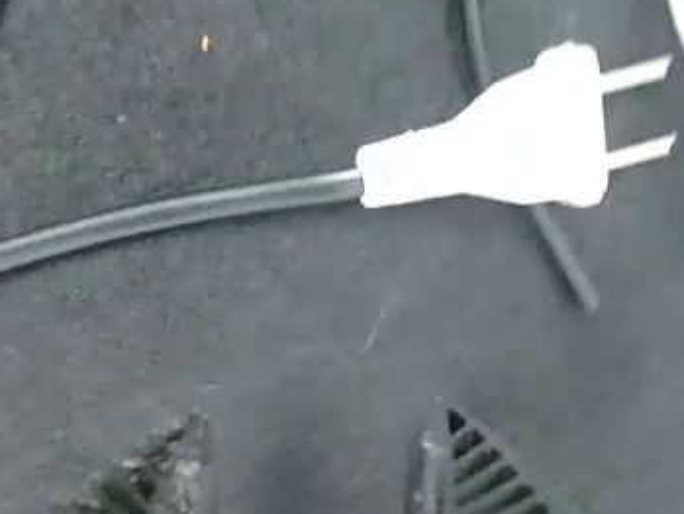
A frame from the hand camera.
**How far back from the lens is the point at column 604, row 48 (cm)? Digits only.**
16.7

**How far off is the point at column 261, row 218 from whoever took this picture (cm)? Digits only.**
15.5

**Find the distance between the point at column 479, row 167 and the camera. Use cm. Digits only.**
16.3

